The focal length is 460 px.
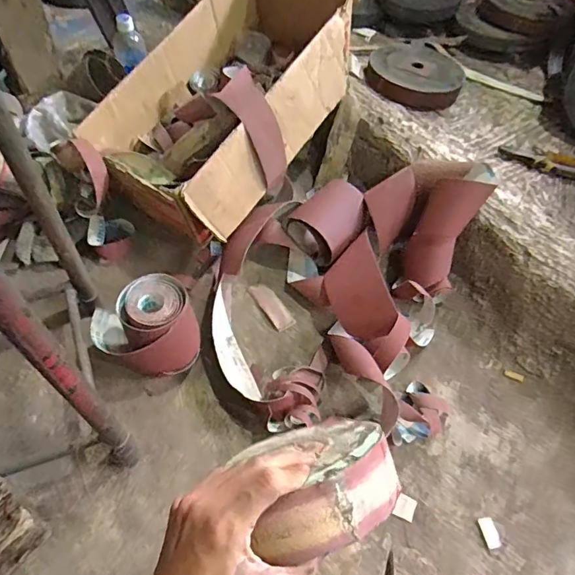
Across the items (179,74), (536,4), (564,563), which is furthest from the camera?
(536,4)

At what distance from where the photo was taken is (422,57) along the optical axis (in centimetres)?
103.9

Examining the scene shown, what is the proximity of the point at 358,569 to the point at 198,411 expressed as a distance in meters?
0.285

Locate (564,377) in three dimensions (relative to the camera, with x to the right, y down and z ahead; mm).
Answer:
(406, 134, 687)

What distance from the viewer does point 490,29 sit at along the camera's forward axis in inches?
45.02

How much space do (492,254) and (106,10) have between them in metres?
0.952

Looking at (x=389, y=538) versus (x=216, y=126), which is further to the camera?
(x=216, y=126)

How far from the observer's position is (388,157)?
0.859 m

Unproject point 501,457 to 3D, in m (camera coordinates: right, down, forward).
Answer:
(0.289, 0.232, 0.624)

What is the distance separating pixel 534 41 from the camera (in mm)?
1107

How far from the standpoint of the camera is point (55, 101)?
0.852 metres

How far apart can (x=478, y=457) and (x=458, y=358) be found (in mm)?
152

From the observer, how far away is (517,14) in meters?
1.127

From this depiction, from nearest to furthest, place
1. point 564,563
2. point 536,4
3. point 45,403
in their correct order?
point 564,563, point 45,403, point 536,4

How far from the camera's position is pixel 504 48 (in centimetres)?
112.0

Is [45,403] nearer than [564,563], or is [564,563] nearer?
[564,563]

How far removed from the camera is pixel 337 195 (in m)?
0.794

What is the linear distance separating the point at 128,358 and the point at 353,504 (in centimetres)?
43.4

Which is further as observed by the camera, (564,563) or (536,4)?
(536,4)

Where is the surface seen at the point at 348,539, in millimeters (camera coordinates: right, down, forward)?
(41, 168, 300)

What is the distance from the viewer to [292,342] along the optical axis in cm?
71.3

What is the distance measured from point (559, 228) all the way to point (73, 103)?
2.871 ft

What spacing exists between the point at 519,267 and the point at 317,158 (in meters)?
0.424
